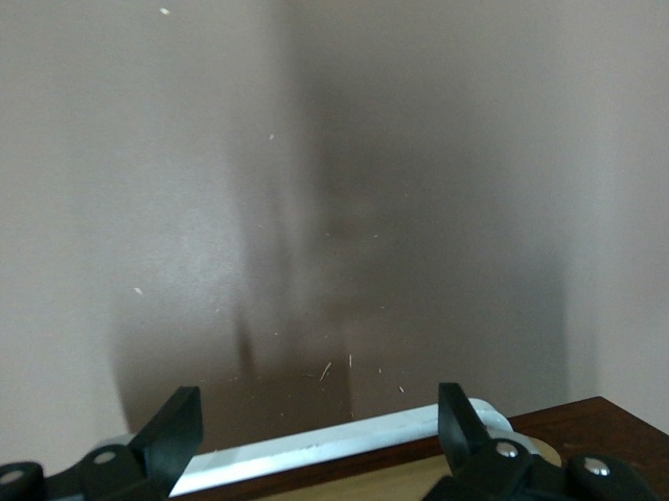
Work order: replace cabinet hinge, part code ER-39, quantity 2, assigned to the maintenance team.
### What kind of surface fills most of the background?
A plain, slightly glossy grey-beige surface with blurry reflections and small pale flecks fills most of it.

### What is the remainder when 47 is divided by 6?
Five

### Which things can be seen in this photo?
A pale bar that looks like a handle, dark brown and light wood-coloured pieces, black gripper fingers with metal screws, and a shiny greyish surface with small pale specks.

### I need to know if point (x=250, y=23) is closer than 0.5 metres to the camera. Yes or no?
Yes

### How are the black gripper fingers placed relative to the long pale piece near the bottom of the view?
One black finger is near its left end and another is in front of it toward its right end.

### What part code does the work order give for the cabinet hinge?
The part code is ER-39.

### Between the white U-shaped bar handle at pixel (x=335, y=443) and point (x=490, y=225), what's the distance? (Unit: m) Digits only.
0.22

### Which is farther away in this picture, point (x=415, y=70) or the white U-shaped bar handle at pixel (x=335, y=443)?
point (x=415, y=70)

